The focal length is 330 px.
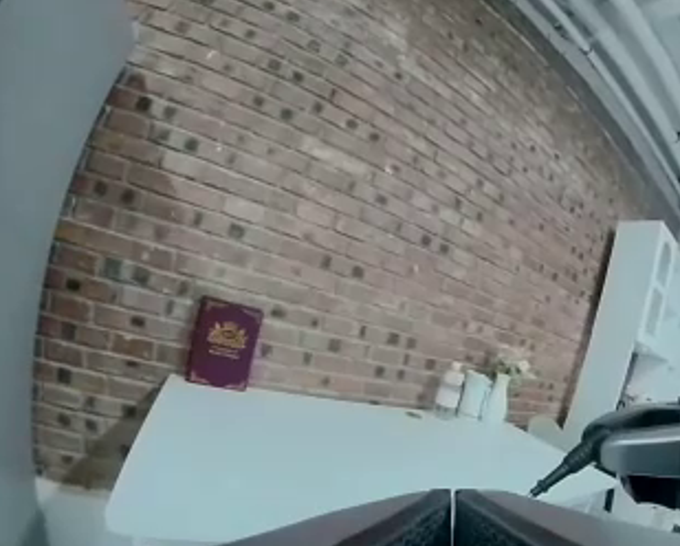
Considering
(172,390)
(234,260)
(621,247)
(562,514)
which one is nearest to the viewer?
(562,514)

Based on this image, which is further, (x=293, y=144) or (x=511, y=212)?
(x=511, y=212)

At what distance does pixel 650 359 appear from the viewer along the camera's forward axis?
1.459 meters

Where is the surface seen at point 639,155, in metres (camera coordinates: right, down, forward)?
(1.862, -0.879, 1.583)

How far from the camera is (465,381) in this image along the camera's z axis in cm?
107.7

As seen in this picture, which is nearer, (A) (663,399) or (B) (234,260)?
(B) (234,260)

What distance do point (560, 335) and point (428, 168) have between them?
1.045m

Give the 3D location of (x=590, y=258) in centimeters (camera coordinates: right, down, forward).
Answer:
(127.9, -11.9, 141.2)

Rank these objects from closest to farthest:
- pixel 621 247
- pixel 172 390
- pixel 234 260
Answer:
1. pixel 172 390
2. pixel 234 260
3. pixel 621 247

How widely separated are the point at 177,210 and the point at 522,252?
1.217 m

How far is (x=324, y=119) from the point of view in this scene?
974mm

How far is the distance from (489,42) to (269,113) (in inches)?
36.71

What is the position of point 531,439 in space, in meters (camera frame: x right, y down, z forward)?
(0.671, 0.604, 0.966)

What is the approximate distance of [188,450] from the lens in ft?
1.725

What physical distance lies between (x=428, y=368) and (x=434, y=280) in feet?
1.041

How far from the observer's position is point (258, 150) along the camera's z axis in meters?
0.923

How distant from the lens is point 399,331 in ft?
3.527

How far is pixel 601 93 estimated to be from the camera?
1374 millimetres

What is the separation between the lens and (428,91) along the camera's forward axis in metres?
1.073

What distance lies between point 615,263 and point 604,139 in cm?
71.8

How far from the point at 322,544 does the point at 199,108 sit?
1014 mm

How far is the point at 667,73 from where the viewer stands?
3.177 ft

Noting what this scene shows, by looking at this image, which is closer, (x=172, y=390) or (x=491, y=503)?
(x=491, y=503)
